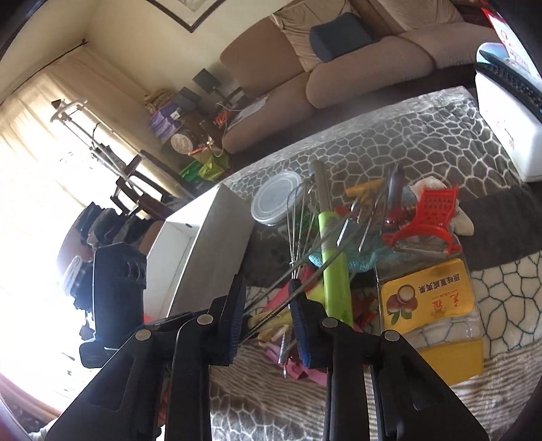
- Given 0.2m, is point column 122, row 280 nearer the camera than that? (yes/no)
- yes
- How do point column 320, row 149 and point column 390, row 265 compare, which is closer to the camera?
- point column 390, row 265
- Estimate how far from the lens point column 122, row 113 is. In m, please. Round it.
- roughly 1.44m
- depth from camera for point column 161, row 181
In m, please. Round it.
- roughly 1.73m
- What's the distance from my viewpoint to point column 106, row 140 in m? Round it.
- roughly 1.31m
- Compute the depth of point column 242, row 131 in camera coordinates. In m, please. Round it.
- roughly 1.09m
